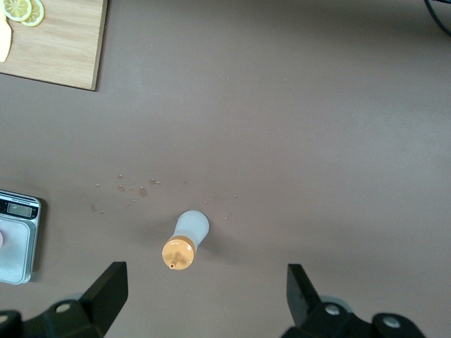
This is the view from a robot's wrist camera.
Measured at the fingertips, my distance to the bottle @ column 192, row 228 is 36 cm.
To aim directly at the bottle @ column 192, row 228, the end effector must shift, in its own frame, down.
